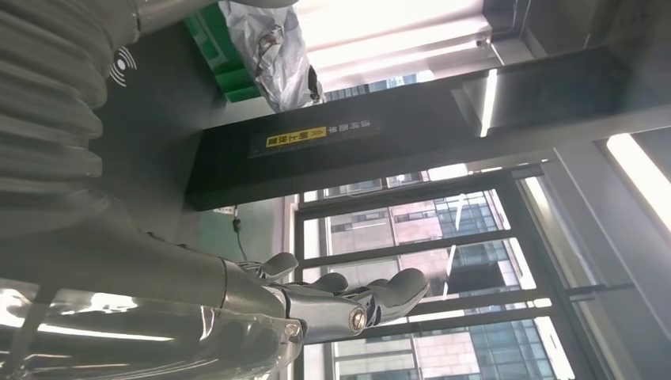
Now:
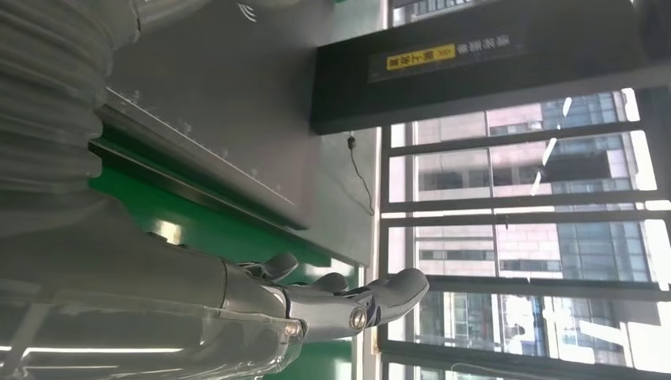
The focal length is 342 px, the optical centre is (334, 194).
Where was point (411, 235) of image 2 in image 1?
[330, 354]
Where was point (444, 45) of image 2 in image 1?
[317, 127]
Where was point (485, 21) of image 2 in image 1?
[351, 110]
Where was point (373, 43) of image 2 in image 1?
[255, 125]
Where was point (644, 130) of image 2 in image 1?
[516, 237]
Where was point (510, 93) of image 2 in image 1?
[375, 164]
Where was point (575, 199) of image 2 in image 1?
[479, 302]
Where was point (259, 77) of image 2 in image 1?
[122, 136]
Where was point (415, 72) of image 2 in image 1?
[292, 148]
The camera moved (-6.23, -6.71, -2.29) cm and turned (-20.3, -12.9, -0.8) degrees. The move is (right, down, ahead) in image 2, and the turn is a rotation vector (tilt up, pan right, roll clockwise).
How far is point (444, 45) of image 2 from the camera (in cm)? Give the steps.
Same point in image 1: (317, 127)
Lens distortion: small
Without the rotation = (317, 127) rotated by (20.3, 12.9, 0.8) degrees = (401, -17)
Shift in y = -17 - 45 = -62 px
Pixels from centre = -17 - 194 = -211 px
Depth = (focal length · move down - pixels from centre · move ahead) / shift = (342 · (-6.71) - (-211) · (-2.29)) / (-62) = (-2294.82 - 483.19) / (-62) = -2778.01 / (-62) = 44.8 cm
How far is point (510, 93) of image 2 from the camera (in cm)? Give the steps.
Same point in image 1: (375, 164)
Lens distortion: small
Without the rotation = (375, 164) rotated by (20.3, 12.9, 0.8) degrees = (468, 27)
Shift in y = 27 - 93 = -66 px
Pixels from centre = 27 - 194 = -167 px
Depth = (focal length · move down - pixels from centre · move ahead) / shift = (342 · (-6.71) - (-167) · (-2.29)) / (-66) = (-2294.82 - 382.43) / (-66) = -2677.25 / (-66) = 40.6 cm
